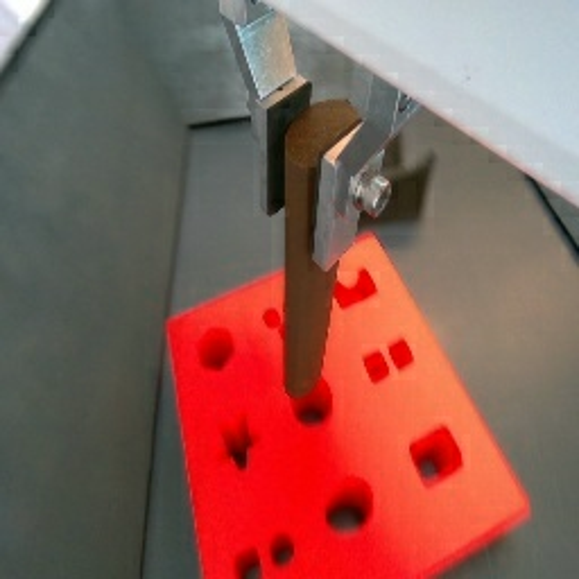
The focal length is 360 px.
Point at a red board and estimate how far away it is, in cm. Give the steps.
Location: (390, 467)
Edges: (193, 492), (457, 379)
Apparent size = √((457 − 193)² + (492 − 379)²) = 287 px
Real size ≈ 22.7 cm
Depth = focal length × real size / apparent size = 360 × 22.7 / 287 = 28.5 cm
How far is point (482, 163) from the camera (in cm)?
51.3
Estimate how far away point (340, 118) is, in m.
0.126
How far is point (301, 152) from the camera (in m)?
0.122
